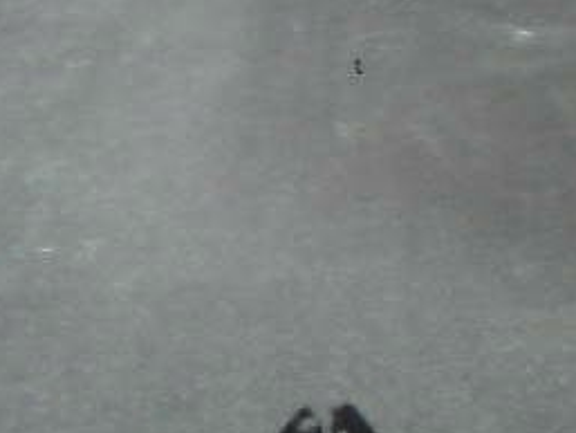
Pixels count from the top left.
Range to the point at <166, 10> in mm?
Roughly 543 mm.
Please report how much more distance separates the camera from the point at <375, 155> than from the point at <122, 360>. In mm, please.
Roughly 79 mm.
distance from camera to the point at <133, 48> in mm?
Roughly 506 mm.
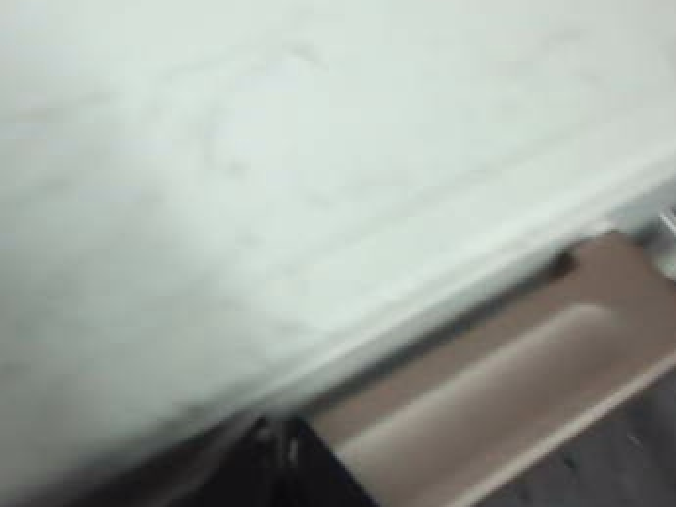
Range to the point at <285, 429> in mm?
Roughly 116 mm.
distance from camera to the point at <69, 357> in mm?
Roughly 116 mm.
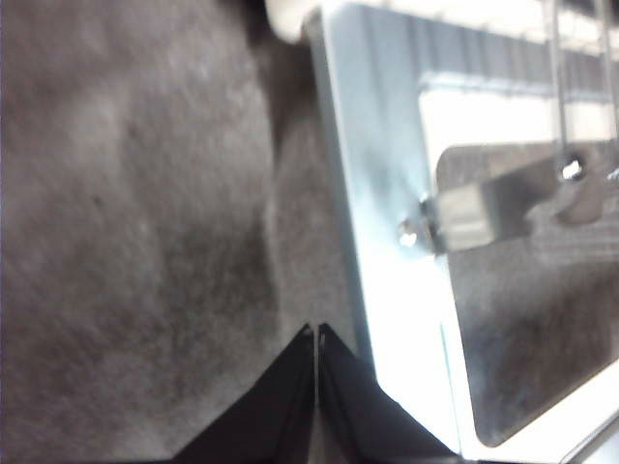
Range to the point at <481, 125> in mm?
Roughly 169 mm.
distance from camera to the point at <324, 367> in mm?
Roughly 93 mm.
